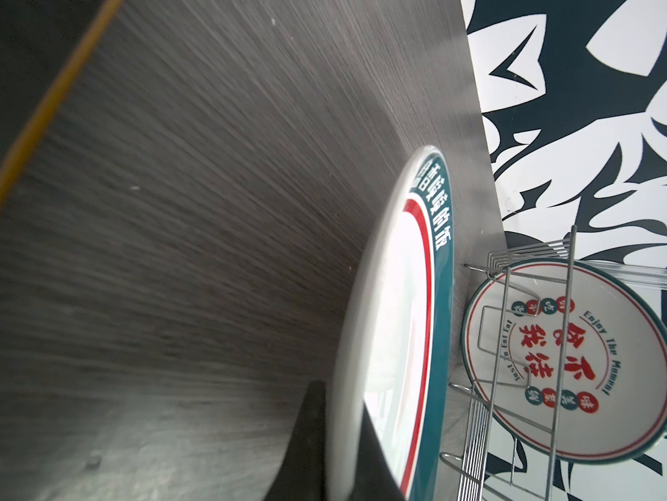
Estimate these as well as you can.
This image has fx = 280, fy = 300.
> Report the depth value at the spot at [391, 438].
17.8 cm
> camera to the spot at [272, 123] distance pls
11.6 cm
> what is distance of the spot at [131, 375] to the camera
8.6 cm
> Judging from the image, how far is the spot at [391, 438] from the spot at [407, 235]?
11.8 cm
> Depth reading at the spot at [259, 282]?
12.0 cm
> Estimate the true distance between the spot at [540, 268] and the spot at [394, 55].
30.3 cm
